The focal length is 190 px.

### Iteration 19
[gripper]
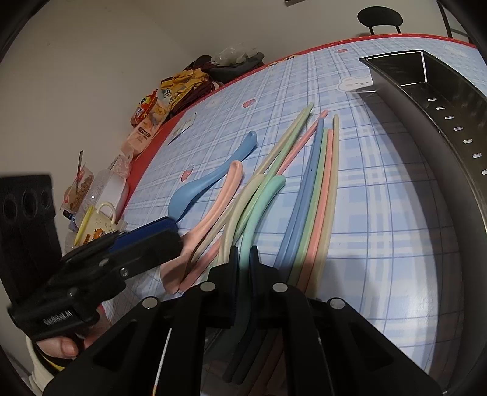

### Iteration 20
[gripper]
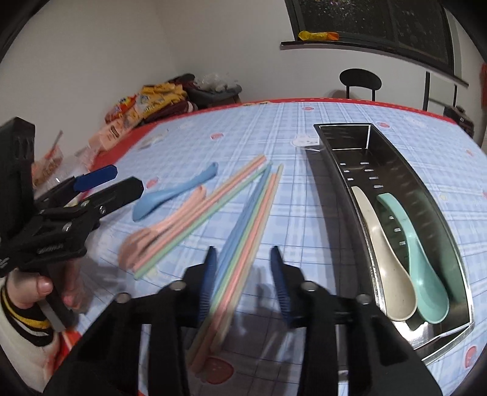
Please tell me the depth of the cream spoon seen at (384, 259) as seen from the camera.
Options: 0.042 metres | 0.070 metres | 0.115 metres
0.115 metres
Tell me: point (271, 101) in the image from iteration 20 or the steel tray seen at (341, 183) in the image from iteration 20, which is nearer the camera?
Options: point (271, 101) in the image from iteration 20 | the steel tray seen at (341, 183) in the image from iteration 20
the steel tray seen at (341, 183) in the image from iteration 20
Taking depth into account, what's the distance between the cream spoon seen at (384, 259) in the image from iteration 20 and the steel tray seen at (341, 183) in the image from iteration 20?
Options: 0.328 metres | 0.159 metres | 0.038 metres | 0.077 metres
0.077 metres
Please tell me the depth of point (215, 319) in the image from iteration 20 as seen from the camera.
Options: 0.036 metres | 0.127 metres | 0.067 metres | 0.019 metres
0.127 metres
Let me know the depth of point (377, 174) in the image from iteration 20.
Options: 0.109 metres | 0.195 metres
0.195 metres
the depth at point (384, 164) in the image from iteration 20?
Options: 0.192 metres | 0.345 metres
0.192 metres
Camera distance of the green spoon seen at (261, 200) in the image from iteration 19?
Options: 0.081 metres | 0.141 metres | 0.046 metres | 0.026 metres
0.141 metres
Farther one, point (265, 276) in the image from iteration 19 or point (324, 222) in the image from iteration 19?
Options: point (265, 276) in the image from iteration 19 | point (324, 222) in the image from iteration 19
point (324, 222) in the image from iteration 19
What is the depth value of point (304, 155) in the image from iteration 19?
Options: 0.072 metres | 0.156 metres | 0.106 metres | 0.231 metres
0.156 metres
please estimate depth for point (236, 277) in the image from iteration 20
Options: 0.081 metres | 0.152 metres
0.152 metres
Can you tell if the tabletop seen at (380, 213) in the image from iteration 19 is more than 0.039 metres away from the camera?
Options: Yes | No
Yes
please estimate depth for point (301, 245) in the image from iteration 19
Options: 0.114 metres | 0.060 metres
0.114 metres
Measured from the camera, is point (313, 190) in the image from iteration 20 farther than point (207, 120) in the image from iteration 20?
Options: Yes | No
No
